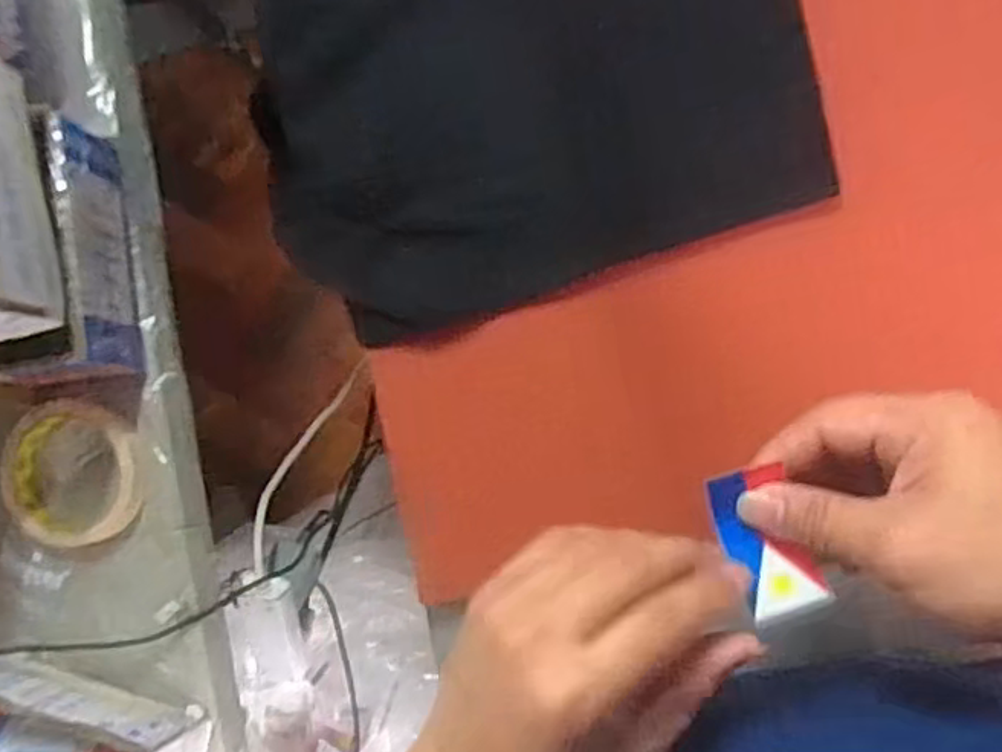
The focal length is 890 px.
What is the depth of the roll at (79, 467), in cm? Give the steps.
Edges: (70, 399), (70, 552)
Real size ≈ 10.1 cm
Size in pixels = 552 - 399 = 153 px
Distance = focal length × real size / size in pixels = 890 × 10.1 / 153 = 58.8 cm
